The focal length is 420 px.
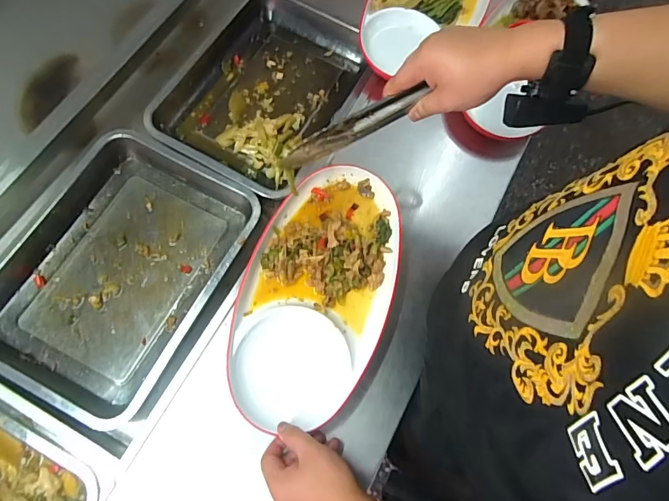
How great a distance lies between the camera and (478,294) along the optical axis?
1.125 ft

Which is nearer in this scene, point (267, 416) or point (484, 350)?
point (484, 350)

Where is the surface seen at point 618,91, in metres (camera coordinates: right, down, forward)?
(0.250, -0.140, 0.370)

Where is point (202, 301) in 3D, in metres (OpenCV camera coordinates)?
(-0.170, 0.065, 0.534)

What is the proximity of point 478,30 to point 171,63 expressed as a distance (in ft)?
1.76

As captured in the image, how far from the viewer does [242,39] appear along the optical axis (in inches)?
28.82

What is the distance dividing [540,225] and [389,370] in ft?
0.96

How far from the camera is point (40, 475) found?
1.573ft

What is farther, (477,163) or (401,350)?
(477,163)

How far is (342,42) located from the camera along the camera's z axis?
71.9 centimetres

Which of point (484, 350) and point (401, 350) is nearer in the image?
point (484, 350)

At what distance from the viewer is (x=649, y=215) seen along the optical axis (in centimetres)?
22.6

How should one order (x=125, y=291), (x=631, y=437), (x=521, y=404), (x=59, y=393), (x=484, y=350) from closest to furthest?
(x=631, y=437) < (x=521, y=404) < (x=484, y=350) < (x=59, y=393) < (x=125, y=291)

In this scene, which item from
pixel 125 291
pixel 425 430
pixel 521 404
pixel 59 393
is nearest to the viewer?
pixel 521 404

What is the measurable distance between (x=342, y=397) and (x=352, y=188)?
0.912 ft

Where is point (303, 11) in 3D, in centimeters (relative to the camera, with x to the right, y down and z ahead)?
(-5.3, -41.5, 72.0)

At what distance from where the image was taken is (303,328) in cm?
51.0

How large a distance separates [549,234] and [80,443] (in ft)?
1.73

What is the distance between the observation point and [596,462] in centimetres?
19.6

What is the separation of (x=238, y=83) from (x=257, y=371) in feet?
1.57

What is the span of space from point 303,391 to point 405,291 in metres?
0.18

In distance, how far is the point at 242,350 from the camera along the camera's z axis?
0.50 meters

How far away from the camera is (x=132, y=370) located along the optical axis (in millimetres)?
542
